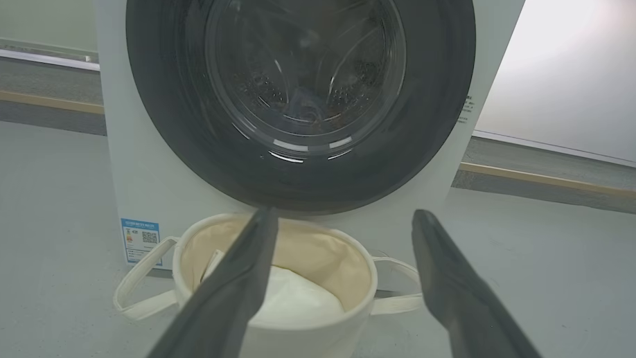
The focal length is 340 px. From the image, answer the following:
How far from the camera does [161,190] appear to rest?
62.2 centimetres

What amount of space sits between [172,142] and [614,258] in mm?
1380

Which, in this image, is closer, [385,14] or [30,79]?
[385,14]

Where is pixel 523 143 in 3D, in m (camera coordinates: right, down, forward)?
(1.003, -0.173, 1.578)

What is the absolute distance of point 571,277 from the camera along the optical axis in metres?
0.94

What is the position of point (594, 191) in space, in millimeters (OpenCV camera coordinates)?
(1225, 56, 1383)

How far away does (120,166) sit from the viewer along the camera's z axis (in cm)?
59.4

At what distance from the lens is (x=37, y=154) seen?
43.43 inches

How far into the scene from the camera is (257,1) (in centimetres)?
50.1

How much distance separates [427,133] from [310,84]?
0.681ft

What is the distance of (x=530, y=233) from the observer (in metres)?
1.12

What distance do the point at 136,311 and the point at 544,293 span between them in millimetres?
951

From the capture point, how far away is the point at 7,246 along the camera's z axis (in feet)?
2.48

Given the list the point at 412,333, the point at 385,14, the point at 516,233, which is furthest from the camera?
the point at 516,233

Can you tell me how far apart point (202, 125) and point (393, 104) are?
0.977 feet

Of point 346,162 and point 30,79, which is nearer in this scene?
point 346,162

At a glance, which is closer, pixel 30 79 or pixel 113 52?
pixel 113 52

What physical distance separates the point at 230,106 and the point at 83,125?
0.99m

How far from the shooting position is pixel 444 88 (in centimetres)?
48.8

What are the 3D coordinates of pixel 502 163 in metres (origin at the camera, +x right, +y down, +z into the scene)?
(0.776, -0.067, 1.371)

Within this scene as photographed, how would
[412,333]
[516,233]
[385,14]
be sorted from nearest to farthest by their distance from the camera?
[385,14]
[412,333]
[516,233]

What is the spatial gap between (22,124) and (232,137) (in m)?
1.14

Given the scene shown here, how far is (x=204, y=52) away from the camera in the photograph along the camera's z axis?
0.52m
